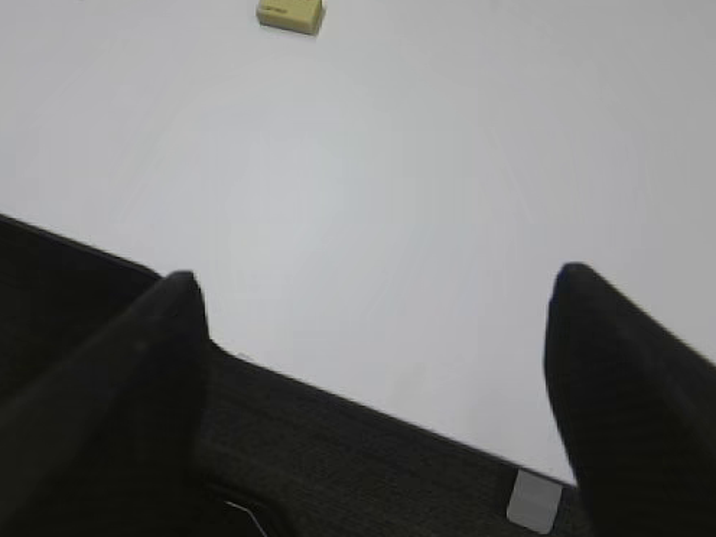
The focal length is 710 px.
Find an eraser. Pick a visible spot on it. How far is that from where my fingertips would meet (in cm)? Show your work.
Where the fingertips would meet: pixel (381, 322), depth ≈ 12.1 cm
Eraser: pixel (290, 9), depth ≈ 38.2 cm
Ahead = object depth - fingertip depth = 38.2 - 12.1 = 26.1 cm
Right of the fingertips ≈ -5.1 cm
Down from the fingertips ≈ -11.4 cm
Distance = √(ahead² + right² + down²) = √(26.1² + (-5.1)² + (-11.4)²) = 28.9 cm
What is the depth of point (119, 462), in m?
0.084
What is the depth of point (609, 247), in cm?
33.4
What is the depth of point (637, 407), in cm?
8.6
